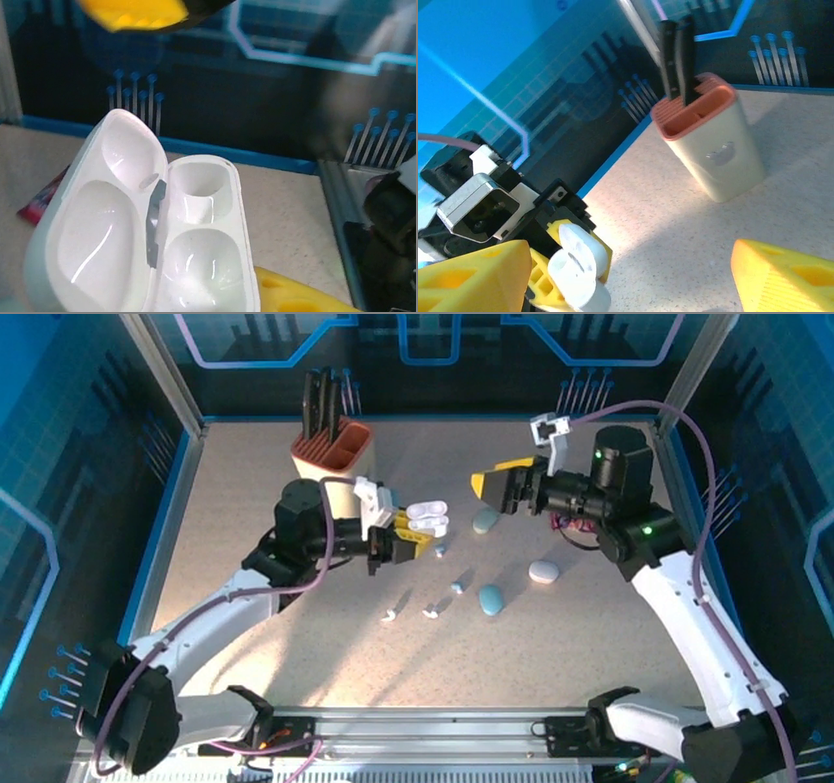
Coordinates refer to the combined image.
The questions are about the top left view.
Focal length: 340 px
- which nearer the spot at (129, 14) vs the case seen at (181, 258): case seen at (181, 258)
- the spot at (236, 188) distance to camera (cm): 8
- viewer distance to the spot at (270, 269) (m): 0.47
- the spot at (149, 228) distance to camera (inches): 3
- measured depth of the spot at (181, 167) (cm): 9
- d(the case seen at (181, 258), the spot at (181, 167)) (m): 0.03
